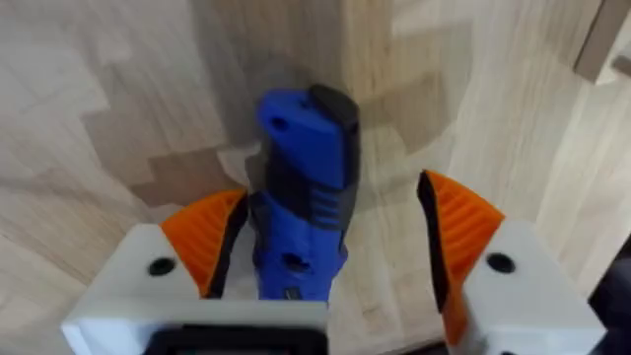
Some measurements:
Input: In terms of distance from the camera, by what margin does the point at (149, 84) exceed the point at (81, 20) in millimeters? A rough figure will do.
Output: 21 millimeters
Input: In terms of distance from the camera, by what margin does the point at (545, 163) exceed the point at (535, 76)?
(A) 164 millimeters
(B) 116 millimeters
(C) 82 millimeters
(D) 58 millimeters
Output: D
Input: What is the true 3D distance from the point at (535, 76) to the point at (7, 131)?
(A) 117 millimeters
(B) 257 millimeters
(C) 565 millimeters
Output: B
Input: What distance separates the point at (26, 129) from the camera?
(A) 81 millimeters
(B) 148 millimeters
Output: B
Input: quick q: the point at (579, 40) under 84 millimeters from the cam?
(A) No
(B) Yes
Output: A
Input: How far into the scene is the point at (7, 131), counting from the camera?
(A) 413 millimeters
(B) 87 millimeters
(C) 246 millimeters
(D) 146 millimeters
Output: D
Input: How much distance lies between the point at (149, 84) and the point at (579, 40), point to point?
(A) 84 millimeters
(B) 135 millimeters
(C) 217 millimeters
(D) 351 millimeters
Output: C
